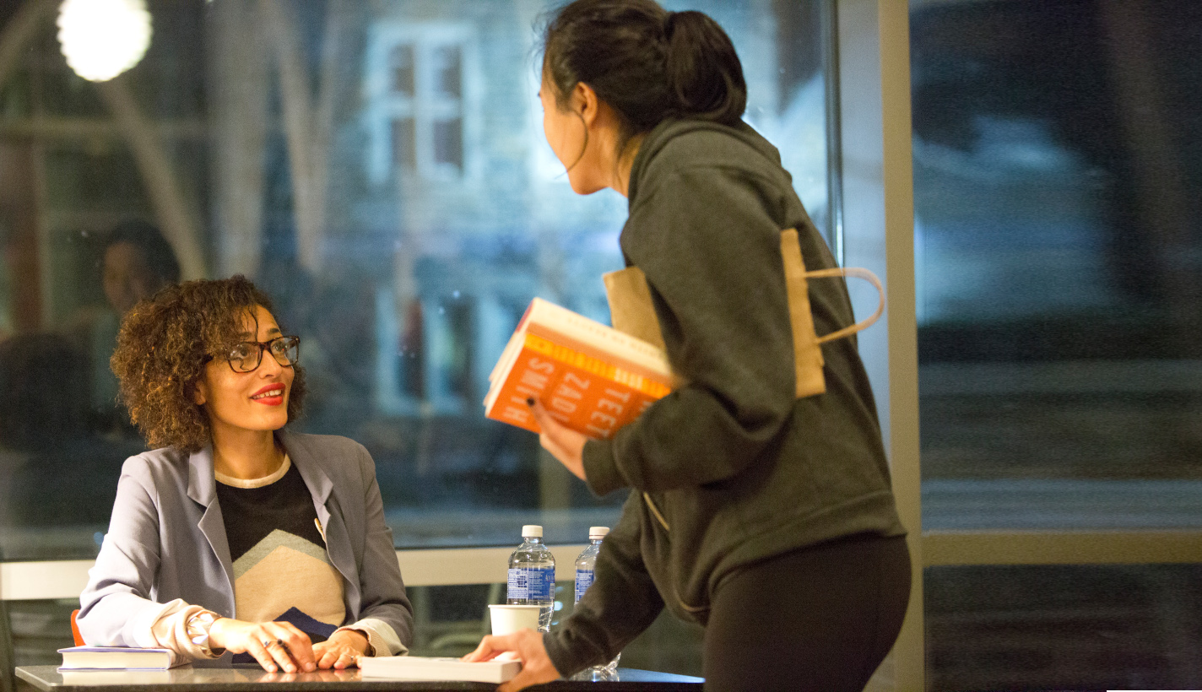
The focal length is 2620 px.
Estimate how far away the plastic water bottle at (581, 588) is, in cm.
415.7
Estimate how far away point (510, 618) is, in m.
3.899
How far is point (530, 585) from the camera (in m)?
4.087
